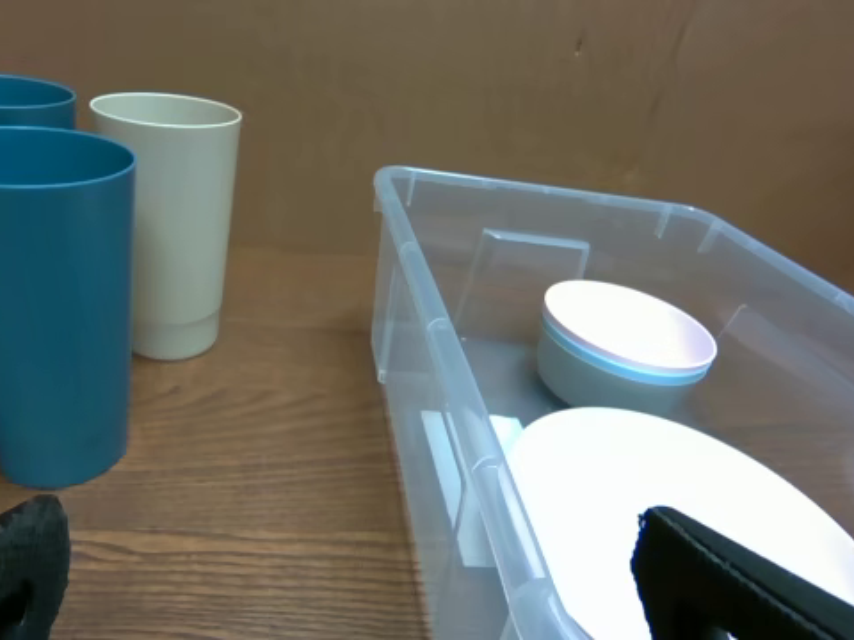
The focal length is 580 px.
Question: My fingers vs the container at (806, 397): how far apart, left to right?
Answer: Roughly 28.1 cm to the right for the container at (806, 397).

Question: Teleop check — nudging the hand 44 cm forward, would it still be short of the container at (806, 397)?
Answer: No

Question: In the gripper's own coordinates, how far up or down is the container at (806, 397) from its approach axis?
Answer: For the arm to point straight at the container at (806, 397), its up/down shift in the tool frame is 12.7 cm down.

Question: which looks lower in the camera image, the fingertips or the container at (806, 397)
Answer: In the camera image, the fingertips appear lower than the container at (806, 397).

